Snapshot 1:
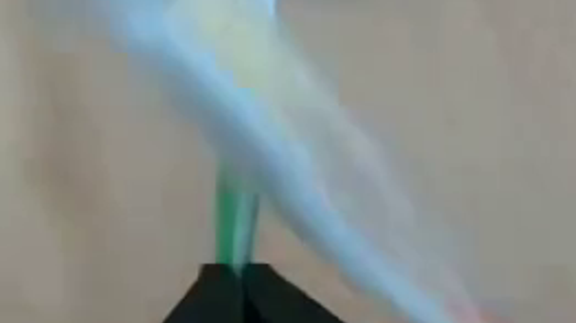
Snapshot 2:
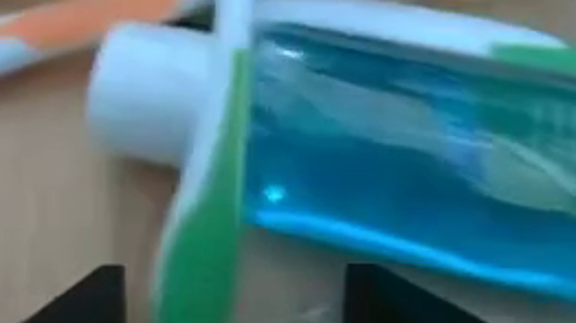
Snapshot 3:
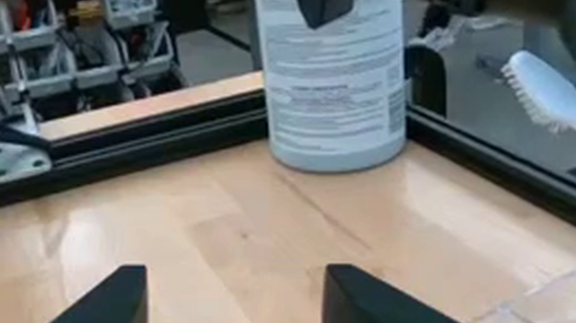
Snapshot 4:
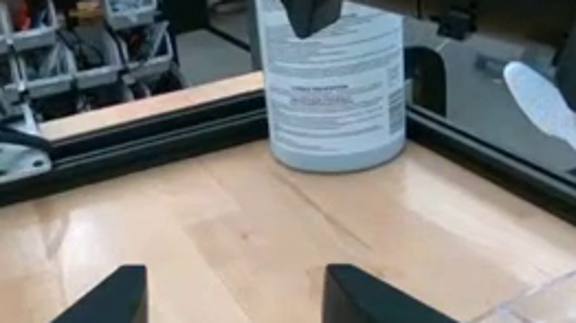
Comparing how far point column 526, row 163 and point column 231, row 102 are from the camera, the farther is point column 231, row 102.
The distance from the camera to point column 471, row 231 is 18.3 inches.
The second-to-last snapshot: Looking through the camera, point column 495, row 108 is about 115.5 inches away.
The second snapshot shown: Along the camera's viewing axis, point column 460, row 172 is 3.9 inches out.
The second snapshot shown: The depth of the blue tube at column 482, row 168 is 3.9 inches.
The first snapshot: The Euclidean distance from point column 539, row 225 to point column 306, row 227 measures 2.1 inches.
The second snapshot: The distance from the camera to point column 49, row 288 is 4.4 inches.
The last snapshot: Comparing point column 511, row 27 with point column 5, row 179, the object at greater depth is point column 5, row 179.
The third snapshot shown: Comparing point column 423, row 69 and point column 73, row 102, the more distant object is point column 73, row 102.
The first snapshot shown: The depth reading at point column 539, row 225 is 6.9 inches.
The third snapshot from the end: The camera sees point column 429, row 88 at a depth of 3.9 inches.
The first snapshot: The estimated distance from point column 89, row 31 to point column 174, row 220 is 2.1 inches.
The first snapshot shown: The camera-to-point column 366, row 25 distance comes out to 7.2 inches.
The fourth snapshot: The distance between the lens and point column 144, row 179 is 22.6 inches.
